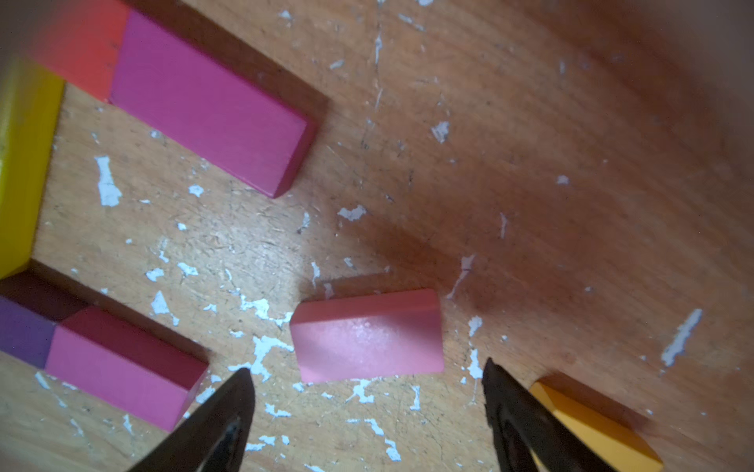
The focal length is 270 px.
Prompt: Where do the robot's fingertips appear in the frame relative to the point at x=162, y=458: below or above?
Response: Above

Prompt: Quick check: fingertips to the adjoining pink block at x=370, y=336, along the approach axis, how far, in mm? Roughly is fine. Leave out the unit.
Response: 17

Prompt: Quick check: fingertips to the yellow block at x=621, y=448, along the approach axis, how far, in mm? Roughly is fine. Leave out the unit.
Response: 5

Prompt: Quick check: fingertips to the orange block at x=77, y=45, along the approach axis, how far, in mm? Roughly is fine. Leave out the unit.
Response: 40

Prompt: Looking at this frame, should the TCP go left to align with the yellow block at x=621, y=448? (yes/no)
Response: No

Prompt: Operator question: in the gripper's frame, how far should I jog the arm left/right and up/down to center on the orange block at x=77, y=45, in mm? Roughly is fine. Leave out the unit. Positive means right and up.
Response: -98, 100

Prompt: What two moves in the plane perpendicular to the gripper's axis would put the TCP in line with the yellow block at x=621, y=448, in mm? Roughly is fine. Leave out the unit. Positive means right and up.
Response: 114, -48

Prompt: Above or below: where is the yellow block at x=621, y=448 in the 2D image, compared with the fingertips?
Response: Below

